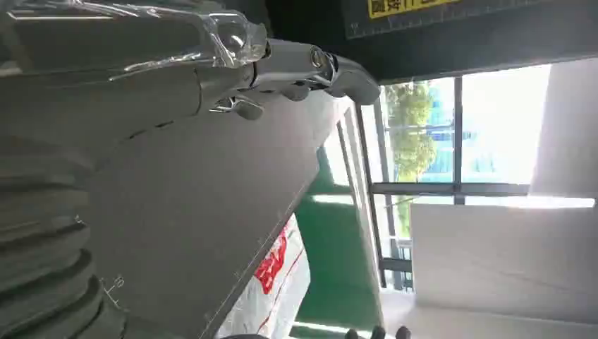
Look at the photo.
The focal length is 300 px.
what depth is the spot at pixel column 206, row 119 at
26.2 centimeters
